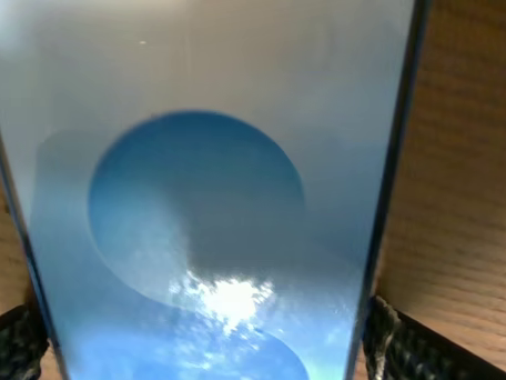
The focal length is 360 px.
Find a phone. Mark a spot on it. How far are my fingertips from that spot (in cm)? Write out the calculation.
Where the fingertips would meet: at (203, 328), depth: about 9.5 cm
Phone: at (195, 117), depth: about 6.8 cm
Ahead = object depth - fingertip depth = 6.8 - 9.5 = -2.7 cm
Right of the fingertips: about -0.1 cm
Down from the fingertips: about -4.9 cm
Distance = sqrt(ahead^2 + right^2 + down^2) = sqrt((-2.7)^2 + (-0.1)^2 + (-4.9)^2) = 5.6 cm
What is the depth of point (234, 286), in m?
0.08
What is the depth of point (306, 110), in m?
0.07
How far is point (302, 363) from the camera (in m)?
0.09
